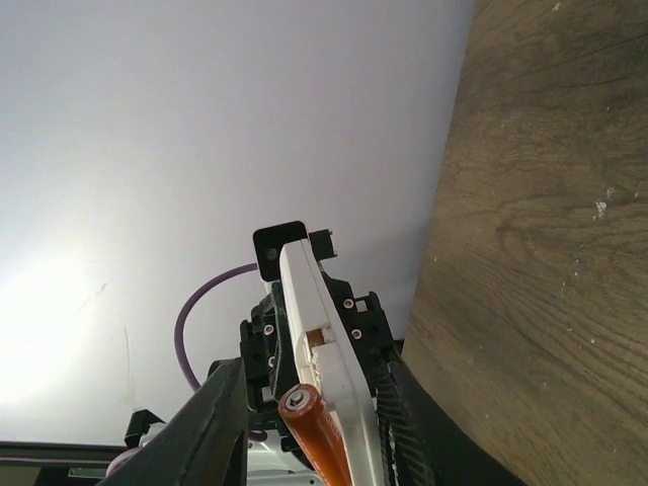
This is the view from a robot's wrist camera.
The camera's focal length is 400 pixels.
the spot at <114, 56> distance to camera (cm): 63
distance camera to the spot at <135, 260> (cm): 71
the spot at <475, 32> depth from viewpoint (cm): 61
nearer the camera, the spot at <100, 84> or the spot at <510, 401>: spot at <510, 401>
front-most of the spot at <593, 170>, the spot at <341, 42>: spot at <593, 170>
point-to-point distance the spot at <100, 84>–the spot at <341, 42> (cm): 41
